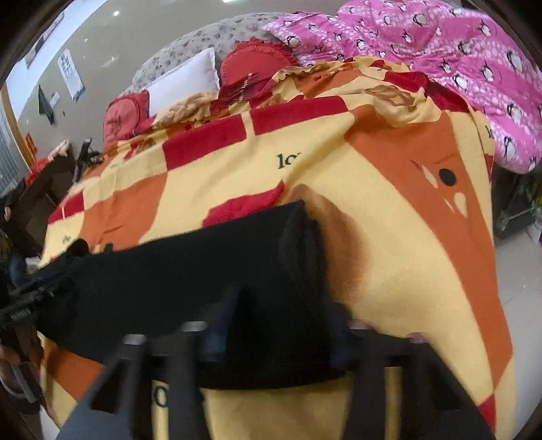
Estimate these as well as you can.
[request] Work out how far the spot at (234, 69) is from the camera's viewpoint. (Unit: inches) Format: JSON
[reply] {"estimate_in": 23.6}
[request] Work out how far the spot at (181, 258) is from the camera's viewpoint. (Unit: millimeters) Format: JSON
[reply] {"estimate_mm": 140}
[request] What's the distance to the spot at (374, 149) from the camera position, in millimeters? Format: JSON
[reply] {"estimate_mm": 189}
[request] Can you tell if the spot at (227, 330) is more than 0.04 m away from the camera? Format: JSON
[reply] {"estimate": true}
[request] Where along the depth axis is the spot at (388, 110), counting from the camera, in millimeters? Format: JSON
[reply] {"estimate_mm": 236}
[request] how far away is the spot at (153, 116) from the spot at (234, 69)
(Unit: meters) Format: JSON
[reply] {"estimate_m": 0.367}
